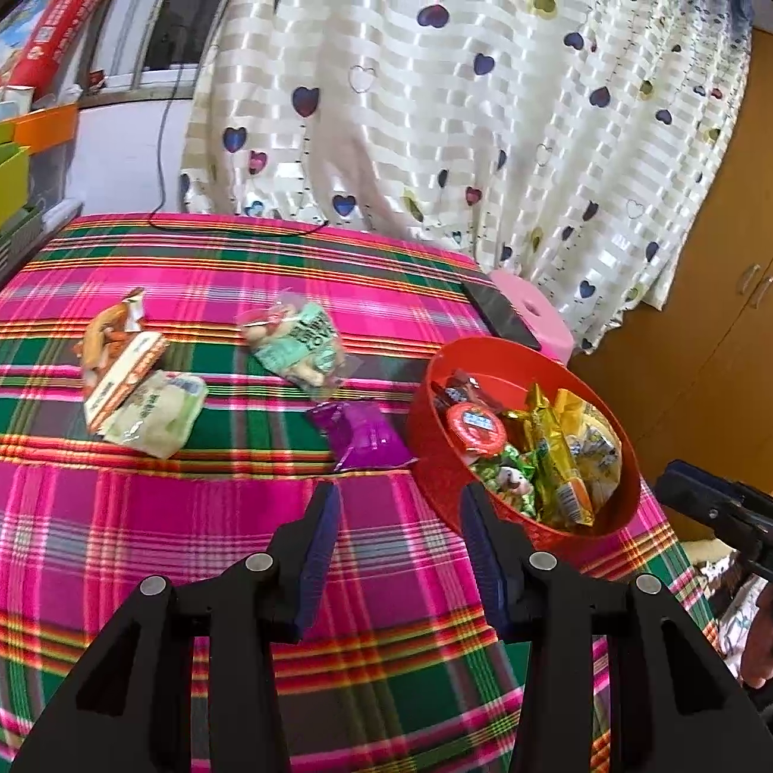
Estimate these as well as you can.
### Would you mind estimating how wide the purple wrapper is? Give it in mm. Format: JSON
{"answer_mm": 45}

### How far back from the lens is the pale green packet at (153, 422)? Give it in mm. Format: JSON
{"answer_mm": 198}

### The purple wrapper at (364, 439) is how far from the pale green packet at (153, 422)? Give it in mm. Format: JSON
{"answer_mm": 142}

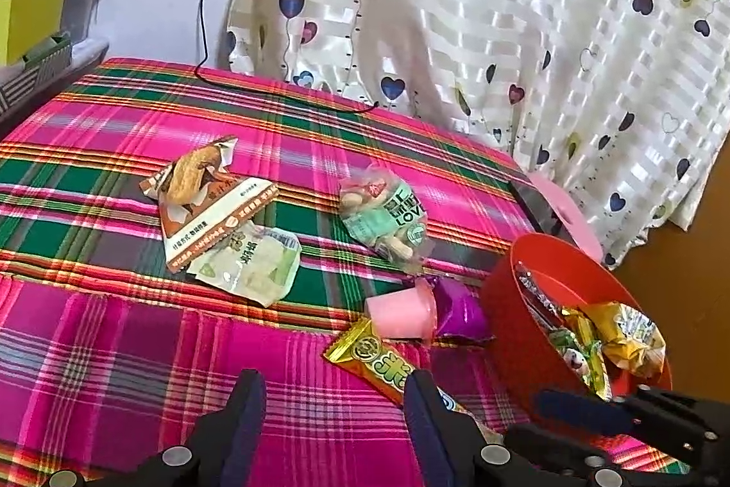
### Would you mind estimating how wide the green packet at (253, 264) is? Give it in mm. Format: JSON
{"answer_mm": 57}

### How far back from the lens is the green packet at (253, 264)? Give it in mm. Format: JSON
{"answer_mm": 250}

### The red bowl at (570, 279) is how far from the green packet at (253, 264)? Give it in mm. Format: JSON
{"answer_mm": 349}

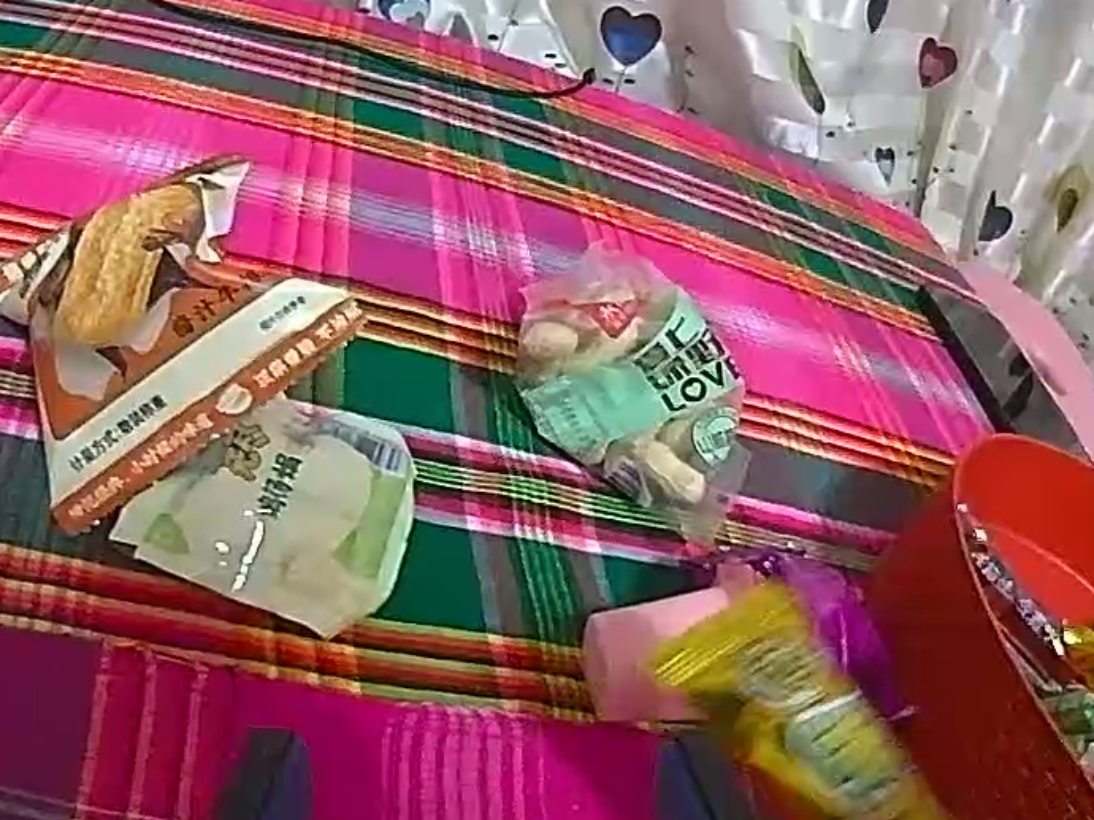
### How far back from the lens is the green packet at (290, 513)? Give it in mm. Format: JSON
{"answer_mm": 226}

